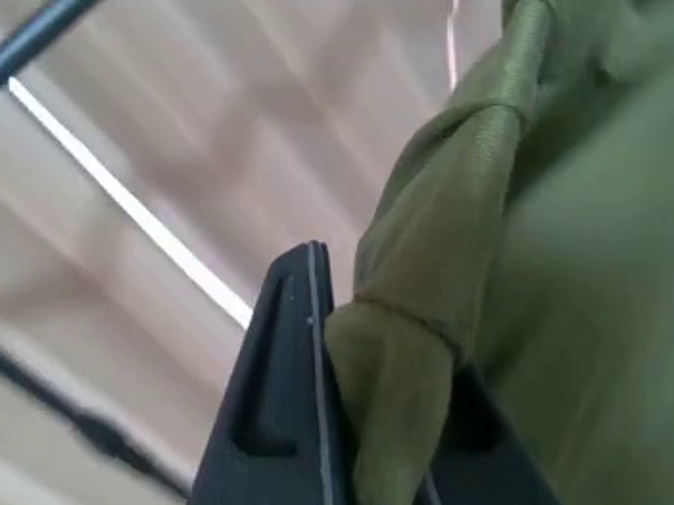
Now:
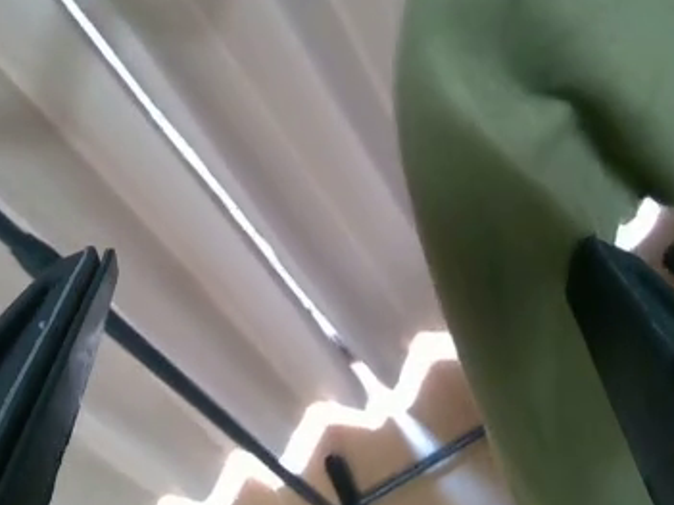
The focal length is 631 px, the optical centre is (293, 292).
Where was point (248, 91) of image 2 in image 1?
[276, 231]
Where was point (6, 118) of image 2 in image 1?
[57, 284]
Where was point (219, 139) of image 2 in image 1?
[253, 277]
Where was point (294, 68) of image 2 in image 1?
[316, 206]
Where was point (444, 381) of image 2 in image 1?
hidden
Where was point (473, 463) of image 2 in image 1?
out of view
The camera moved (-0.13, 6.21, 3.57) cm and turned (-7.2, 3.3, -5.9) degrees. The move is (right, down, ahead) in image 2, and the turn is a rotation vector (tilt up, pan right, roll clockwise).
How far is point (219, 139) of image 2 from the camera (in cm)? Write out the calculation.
Same point in image 1: (253, 277)
Lens distortion: small
With the camera's turn undone = (253, 277) rotated by (7.2, -3.3, 5.9) degrees = (222, 191)
Shift in y = 191 - 139 = 52 px
Pixels from centre = 191 - 292 = -101 px
Depth = (focal length * move down - pixels from centre * move ahead) / shift = (631 * 6.21 - (-101) * 3.57) / 52 = (3918.51 - (-360.57)) / 52 = 4279.08 / 52 = 82.3 cm
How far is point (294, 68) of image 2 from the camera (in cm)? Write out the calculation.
Same point in image 1: (316, 206)
Lens distortion: small
With the camera's turn undone = (316, 206) rotated by (7.2, -3.3, 5.9) degrees = (293, 125)
Shift in y = 125 - 68 = 57 px
Pixels from centre = 125 - 292 = -167 px
Depth = (focal length * move down - pixels from centre * move ahead) / shift = (631 * 6.21 - (-167) * 3.57) / 57 = (3918.51 - (-596.19)) / 57 = 4514.7 / 57 = 79.2 cm
